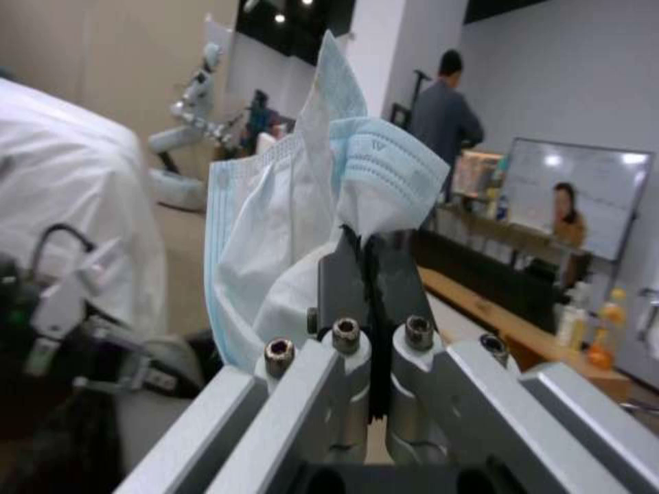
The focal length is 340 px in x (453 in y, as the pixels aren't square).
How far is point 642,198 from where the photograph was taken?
11.221 ft

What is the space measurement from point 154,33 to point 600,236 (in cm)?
502.6

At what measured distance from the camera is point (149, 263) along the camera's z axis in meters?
0.752

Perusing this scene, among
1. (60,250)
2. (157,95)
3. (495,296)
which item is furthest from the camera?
(157,95)

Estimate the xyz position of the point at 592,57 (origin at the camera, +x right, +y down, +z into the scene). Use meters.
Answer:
(3.022, -1.655, 3.861)

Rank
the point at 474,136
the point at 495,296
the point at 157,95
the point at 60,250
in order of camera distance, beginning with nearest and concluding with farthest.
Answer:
the point at 60,250, the point at 495,296, the point at 474,136, the point at 157,95

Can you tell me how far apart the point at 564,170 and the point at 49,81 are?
5569 millimetres

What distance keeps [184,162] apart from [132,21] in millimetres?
1142

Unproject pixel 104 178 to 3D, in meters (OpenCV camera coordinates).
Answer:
(-0.452, -0.104, 0.665)

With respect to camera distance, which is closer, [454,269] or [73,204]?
[73,204]

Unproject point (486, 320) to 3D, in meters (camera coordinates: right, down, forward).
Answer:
(0.629, 0.220, 1.352)

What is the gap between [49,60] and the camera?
3168mm

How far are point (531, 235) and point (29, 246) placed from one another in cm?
283.4

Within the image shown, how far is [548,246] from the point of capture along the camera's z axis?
2551mm

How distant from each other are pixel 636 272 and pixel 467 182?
1936 millimetres

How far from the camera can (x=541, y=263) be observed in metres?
2.774

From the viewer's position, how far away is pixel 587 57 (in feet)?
12.795

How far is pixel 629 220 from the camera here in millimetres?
3472

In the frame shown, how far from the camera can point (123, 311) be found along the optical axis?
663 millimetres

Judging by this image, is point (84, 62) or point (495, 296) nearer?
point (495, 296)

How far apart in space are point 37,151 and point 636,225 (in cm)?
465.9

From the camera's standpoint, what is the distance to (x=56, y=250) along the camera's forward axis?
1.874 feet

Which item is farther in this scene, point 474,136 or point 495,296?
point 474,136
